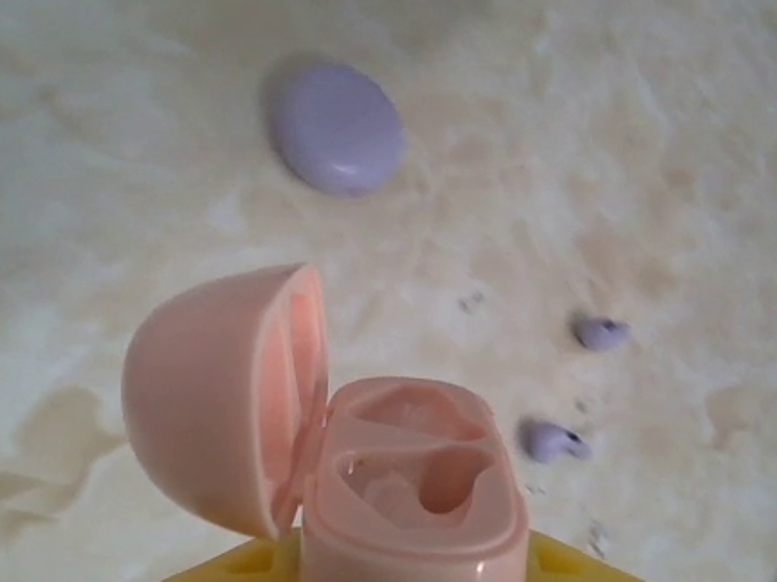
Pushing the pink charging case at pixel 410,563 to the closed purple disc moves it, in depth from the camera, farther
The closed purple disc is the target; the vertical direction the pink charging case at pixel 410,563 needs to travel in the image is up.
